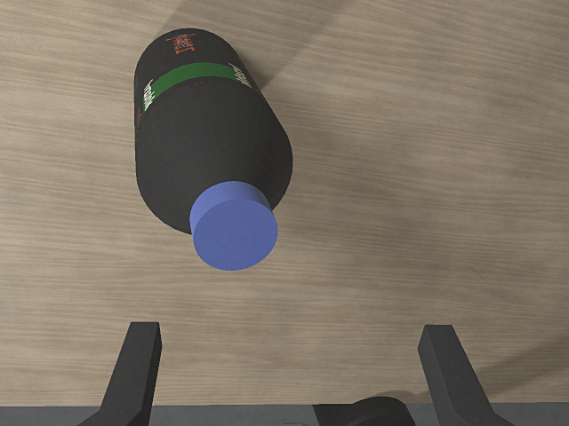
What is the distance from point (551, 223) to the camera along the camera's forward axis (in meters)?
0.46

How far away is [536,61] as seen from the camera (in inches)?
14.95

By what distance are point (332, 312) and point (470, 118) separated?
0.19 metres

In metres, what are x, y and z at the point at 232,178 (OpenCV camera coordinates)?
(-0.019, -0.013, 0.199)

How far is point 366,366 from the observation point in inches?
19.83

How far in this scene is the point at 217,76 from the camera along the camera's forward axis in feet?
0.77

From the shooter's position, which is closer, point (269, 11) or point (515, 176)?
point (269, 11)

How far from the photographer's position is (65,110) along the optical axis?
0.32 m

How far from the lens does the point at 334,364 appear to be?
491 mm

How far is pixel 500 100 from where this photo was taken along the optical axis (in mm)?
389

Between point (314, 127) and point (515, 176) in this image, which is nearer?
point (314, 127)

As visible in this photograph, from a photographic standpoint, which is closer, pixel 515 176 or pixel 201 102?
pixel 201 102

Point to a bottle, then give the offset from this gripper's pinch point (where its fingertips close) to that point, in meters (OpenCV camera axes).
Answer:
[209,147], offset (-0.030, -0.053, 0.077)

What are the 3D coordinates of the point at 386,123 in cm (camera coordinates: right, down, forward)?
(7.0, -6.1, 37.7)

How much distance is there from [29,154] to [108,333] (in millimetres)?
155

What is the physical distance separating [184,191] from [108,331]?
0.822 feet

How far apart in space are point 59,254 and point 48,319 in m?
0.06

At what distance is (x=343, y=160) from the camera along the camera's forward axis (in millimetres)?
383
